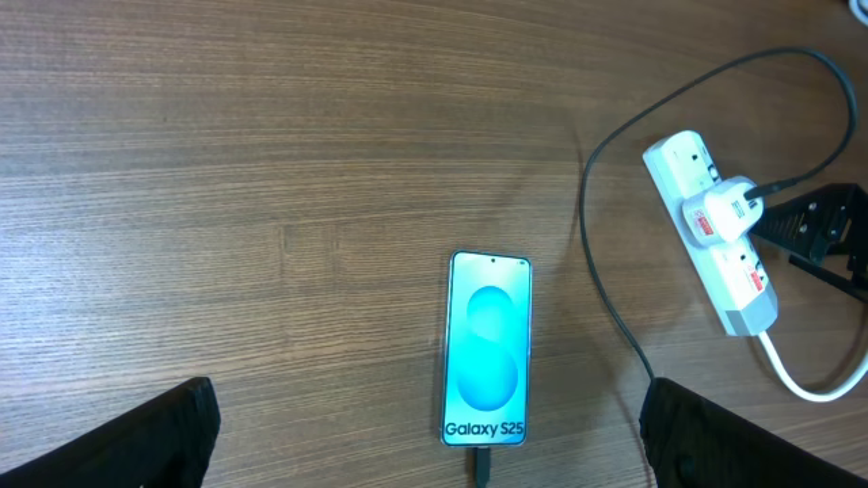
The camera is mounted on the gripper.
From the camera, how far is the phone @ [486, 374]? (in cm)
About 33.7 centimeters from the camera.

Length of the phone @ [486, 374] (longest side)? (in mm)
That's around 144 millimeters.

